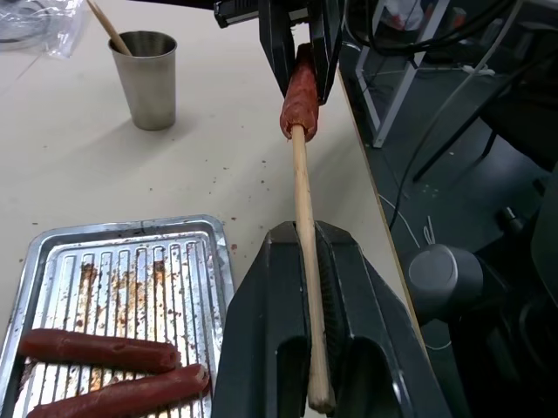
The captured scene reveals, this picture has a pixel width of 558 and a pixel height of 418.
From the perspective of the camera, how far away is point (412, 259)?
475 millimetres

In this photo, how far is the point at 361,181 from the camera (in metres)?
0.34

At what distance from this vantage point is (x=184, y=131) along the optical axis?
14.55 inches

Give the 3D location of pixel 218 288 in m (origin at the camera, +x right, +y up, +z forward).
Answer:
(-0.041, -0.055, 0.237)

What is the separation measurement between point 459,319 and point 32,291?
449 millimetres

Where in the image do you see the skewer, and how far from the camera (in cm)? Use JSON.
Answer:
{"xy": [302, 200], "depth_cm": 9.6}

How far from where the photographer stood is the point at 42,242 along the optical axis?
249mm

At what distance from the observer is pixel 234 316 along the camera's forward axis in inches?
2.54

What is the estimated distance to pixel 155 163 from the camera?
1.081 feet

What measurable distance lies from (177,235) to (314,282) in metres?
0.21

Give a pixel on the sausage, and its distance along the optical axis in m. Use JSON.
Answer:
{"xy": [301, 99], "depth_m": 0.139}

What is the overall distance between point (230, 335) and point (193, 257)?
0.657 ft

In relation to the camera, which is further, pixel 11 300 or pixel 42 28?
pixel 42 28

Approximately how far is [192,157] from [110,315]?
17.4cm

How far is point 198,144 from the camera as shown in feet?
1.17

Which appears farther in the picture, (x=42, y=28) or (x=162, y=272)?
(x=42, y=28)

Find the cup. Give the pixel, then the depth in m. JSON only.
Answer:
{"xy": [144, 78], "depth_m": 0.316}

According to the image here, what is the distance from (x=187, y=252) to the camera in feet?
0.84

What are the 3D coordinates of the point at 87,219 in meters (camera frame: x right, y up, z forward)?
(-0.152, -0.007, 0.272)

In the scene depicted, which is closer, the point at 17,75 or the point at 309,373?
the point at 309,373
